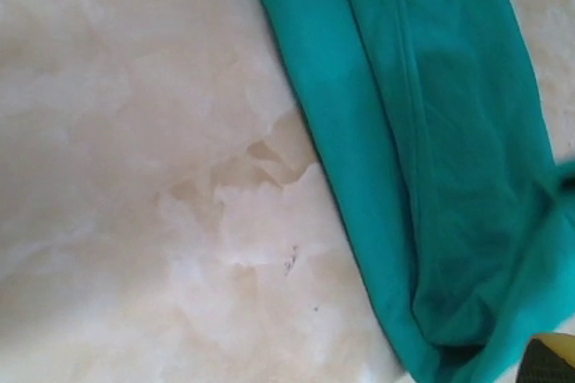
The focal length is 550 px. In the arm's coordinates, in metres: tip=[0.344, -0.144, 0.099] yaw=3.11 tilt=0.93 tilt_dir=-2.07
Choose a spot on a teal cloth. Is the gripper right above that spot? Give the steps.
Teal cloth: pixel (484, 242)
Spot straight below the gripper: (99, 353)
Error right in the image ≈ 0.166 m
Error up in the image ≈ 0.048 m
Image right, in the arm's axes = (cos(yaw), sin(yaw)) = (cos(3.11), sin(3.11)) = (-1.000, 0.032)
Image up, in the arm's axes = (-sin(yaw), cos(yaw)) = (-0.032, -1.000)
Move = error right · image right + error up · image up = 0.166 · (-1.000, 0.032) + 0.048 · (-0.032, -1.000) = (-0.168, -0.043) m
Target = tip + move = (0.344, -0.144) + (-0.168, -0.043) = (0.176, -0.187) m
Length of the move = √((-0.168)² + (-0.043)²) = 0.173 m
Lined up (within 0.02 m)? 0.173 ≥ 0.02, so no
